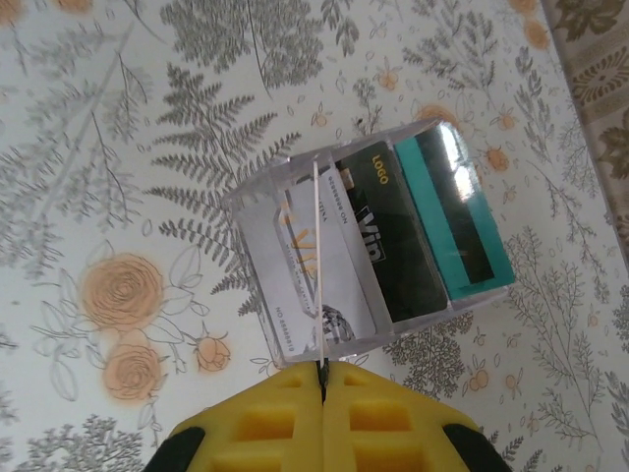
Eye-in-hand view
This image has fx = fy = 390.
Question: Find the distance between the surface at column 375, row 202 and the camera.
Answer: 19.9 centimetres

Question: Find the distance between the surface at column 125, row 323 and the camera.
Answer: 19.8 centimetres

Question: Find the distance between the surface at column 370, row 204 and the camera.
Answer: 19.9 centimetres

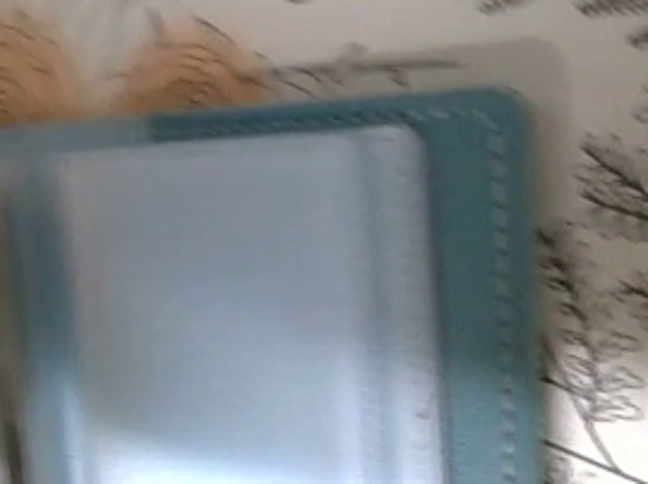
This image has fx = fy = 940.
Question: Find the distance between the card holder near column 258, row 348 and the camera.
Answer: 13.5 centimetres

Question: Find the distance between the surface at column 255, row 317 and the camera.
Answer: 13.4 centimetres

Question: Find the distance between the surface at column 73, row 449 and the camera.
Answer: 15.6 centimetres

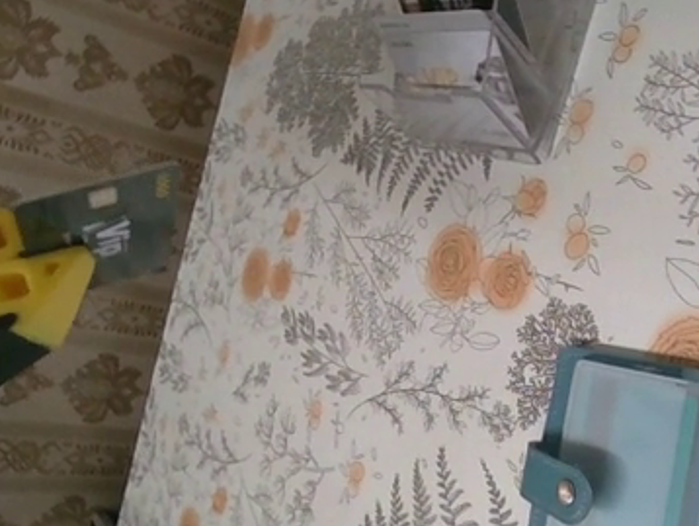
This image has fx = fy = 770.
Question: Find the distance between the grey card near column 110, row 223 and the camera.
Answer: 29.2 centimetres

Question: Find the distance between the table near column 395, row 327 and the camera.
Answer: 41.6 centimetres

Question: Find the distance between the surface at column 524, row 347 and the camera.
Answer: 33.4 centimetres

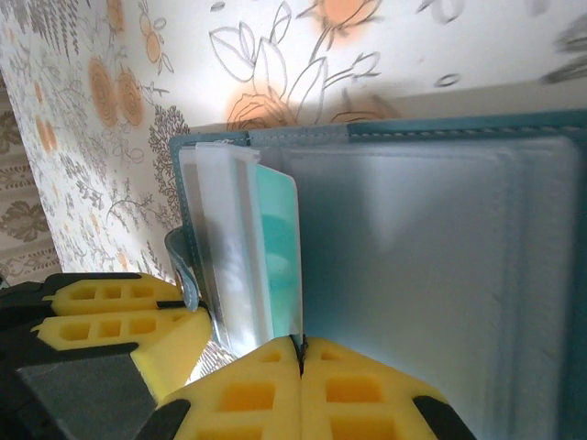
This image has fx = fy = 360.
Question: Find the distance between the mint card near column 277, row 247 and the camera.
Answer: 11.1 centimetres

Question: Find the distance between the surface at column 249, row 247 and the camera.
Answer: 12.7 centimetres

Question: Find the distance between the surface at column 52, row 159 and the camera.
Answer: 36.9 centimetres

